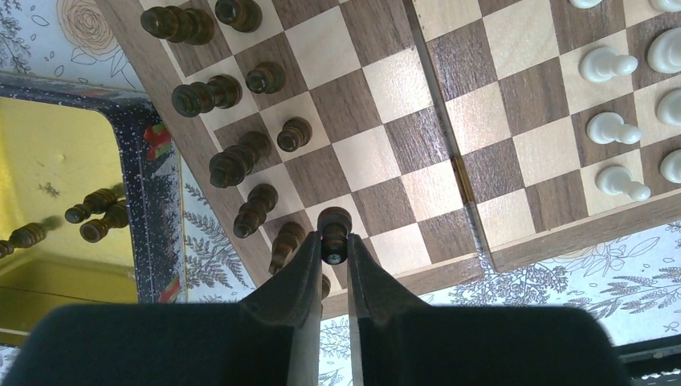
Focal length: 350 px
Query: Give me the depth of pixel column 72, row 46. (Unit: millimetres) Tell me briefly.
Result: The range from the camera to pixel column 72, row 46 is 205 millimetres.
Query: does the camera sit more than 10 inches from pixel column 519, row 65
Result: Nope
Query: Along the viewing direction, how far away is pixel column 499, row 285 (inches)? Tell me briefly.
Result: The distance from the camera to pixel column 499, row 285 is 10 inches.
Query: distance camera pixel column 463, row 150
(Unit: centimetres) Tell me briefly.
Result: The range from the camera to pixel column 463, row 150 is 19 centimetres.
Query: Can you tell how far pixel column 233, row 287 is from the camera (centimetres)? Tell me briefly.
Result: The camera is separated from pixel column 233, row 287 by 26 centimetres.
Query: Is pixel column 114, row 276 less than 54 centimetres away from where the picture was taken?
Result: Yep
